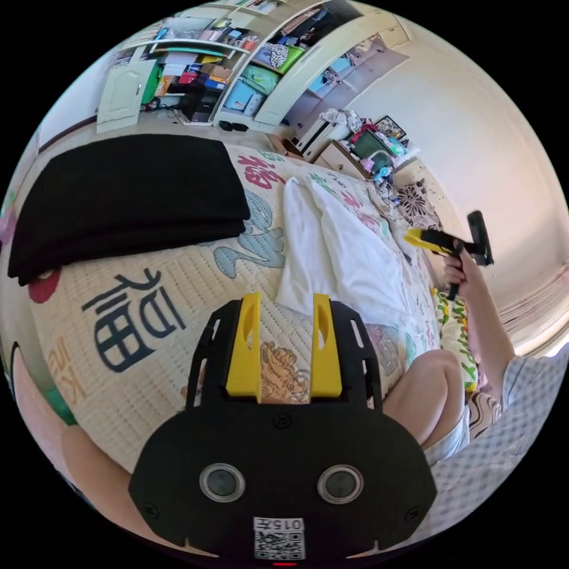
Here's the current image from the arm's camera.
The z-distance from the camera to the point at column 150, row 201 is 4.1 in.
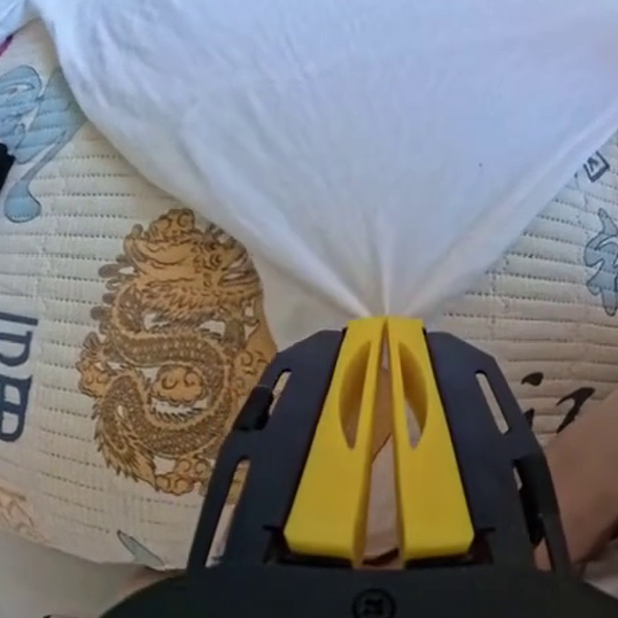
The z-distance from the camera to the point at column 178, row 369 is 7.4 in.
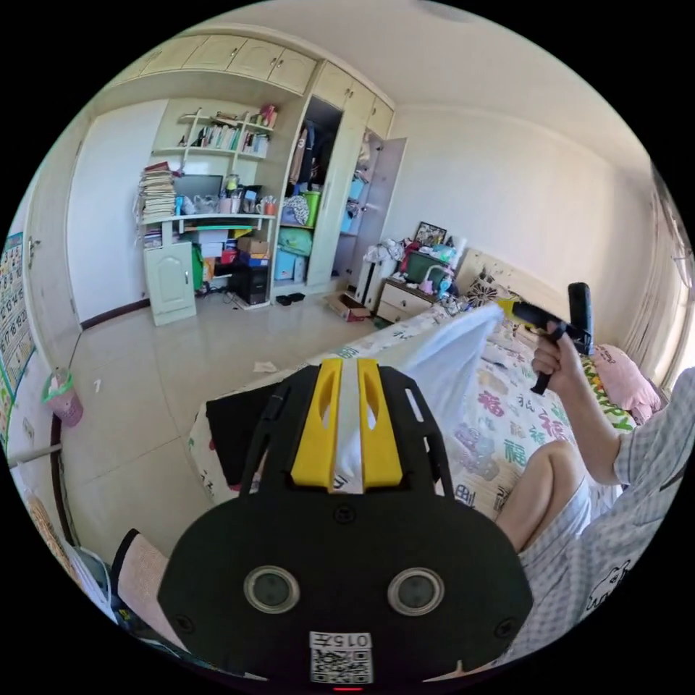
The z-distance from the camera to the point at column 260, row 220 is 53.8 in.
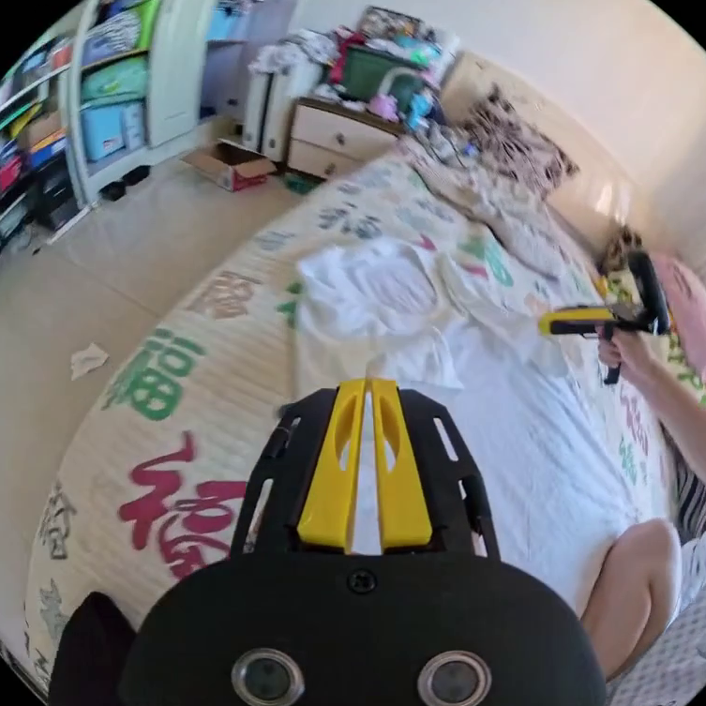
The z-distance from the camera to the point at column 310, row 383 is 8.9 in.
